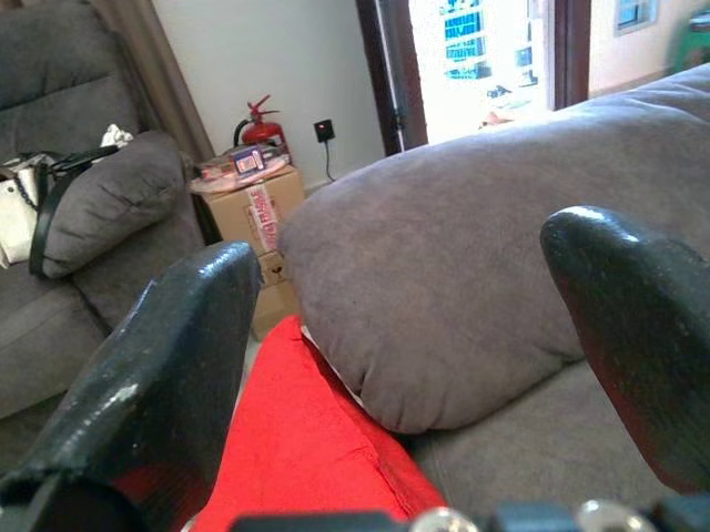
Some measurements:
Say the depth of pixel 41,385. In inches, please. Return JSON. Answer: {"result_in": 33.1}
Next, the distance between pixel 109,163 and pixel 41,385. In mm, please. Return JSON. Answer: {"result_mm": 440}
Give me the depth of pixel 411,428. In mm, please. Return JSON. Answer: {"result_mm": 320}
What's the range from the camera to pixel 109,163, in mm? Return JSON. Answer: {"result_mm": 839}
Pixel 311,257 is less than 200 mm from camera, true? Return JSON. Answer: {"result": false}
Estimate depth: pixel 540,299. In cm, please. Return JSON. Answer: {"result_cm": 32.8}
